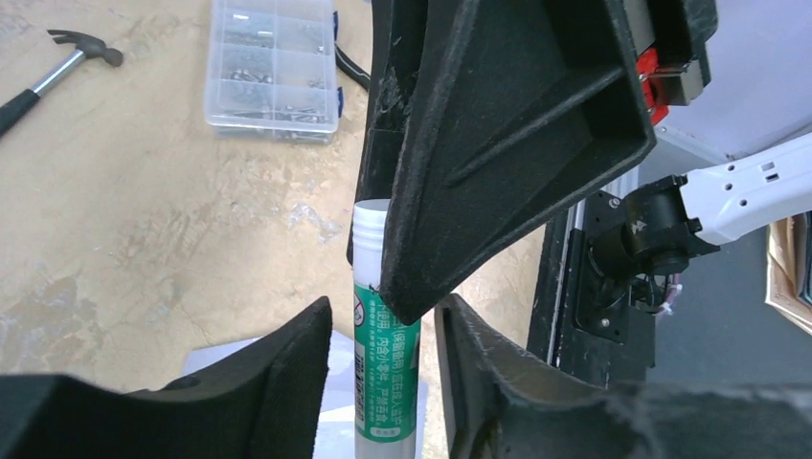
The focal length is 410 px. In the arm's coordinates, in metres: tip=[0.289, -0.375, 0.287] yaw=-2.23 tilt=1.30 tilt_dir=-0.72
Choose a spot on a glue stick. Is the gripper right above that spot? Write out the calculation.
Glue stick: pixel (387, 339)
Spot straight below the gripper: (390, 300)
Error right in the picture: about -0.008 m
Error up in the picture: about -0.021 m
Picture right, in the arm's axes = (cos(yaw), sin(yaw)) = (cos(-2.23), sin(-2.23)) = (-0.612, -0.790)
Picture up, in the arm's axes = (-sin(yaw), cos(yaw)) = (0.790, -0.612)
Move = error right * picture right + error up * picture up = -0.008 * (-0.612, -0.790) + (-0.021) * (0.790, -0.612) = (-0.012, 0.019) m
New position = tip + move = (0.289, -0.375) + (-0.012, 0.019) = (0.277, -0.356) m
Length of the move = sqrt((-0.012)^2 + 0.019^2) = 0.022 m
Lined up (within 0.02 m)? 0.022 >= 0.02, so no
